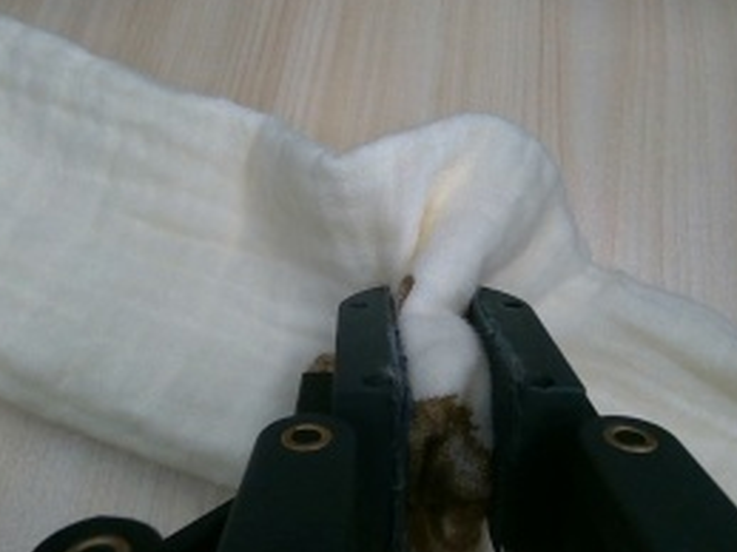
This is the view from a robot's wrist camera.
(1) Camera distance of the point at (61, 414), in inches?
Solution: 4.3 in
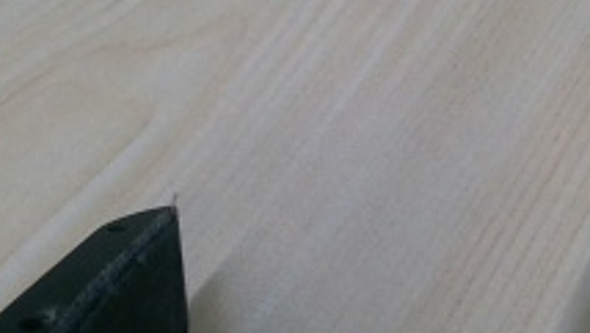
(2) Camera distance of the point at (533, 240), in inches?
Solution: 4.1 in
